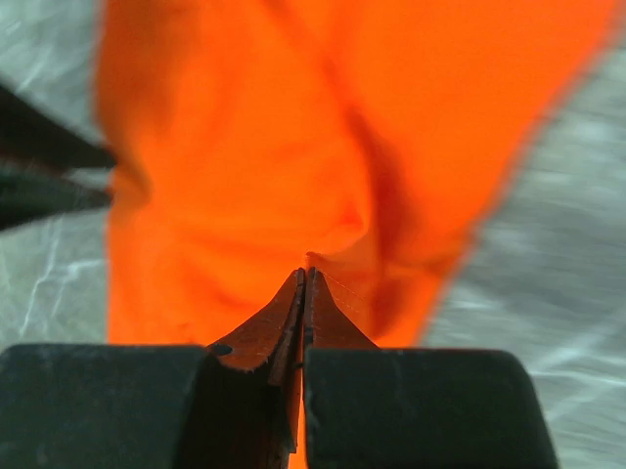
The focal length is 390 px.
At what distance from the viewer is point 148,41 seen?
0.194 meters

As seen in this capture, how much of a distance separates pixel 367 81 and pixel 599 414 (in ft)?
0.562

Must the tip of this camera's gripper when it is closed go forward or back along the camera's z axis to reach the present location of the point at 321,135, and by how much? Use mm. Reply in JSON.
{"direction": "forward", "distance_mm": 21}

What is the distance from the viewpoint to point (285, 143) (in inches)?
7.05

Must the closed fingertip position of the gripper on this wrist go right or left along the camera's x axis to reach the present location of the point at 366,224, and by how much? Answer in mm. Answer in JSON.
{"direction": "right", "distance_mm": 25}

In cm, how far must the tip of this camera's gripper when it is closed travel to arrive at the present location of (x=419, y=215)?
5.5

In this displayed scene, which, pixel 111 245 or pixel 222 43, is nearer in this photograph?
pixel 222 43

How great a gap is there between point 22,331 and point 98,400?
483 millimetres

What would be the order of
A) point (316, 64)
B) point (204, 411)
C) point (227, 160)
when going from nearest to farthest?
1. point (204, 411)
2. point (316, 64)
3. point (227, 160)

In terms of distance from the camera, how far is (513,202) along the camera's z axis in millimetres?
152

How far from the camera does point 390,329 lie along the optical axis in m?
0.185

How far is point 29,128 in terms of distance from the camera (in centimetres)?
20.1

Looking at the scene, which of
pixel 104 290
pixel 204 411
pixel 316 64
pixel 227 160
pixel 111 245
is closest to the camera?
pixel 204 411

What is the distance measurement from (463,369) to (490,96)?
5.19 inches

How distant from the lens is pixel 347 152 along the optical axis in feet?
0.546

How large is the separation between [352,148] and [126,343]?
24.1cm

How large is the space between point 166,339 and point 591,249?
0.241 m

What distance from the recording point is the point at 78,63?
0.782 ft

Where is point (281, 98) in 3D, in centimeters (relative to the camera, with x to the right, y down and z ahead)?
(-1.8, -6.1, 17.4)

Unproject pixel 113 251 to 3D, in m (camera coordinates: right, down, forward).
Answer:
(-0.140, 0.013, 0.259)

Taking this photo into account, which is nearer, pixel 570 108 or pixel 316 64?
pixel 570 108

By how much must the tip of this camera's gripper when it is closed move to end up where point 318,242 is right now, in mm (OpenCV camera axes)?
(4, -13, 36)

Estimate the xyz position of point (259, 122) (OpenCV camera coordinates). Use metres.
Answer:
(-0.029, -0.052, 0.182)

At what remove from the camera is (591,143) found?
0.441ft

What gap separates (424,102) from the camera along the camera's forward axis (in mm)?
148

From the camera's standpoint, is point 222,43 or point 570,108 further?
point 222,43

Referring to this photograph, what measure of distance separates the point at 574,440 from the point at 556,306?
0.066 metres
